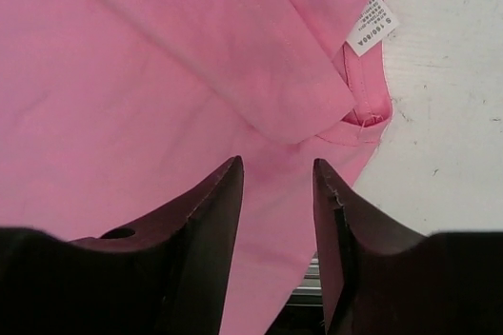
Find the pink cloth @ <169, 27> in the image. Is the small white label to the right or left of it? Right.
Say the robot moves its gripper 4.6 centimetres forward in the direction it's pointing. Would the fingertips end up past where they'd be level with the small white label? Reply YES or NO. NO.
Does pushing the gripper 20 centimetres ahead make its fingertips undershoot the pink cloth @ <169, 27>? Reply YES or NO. NO.
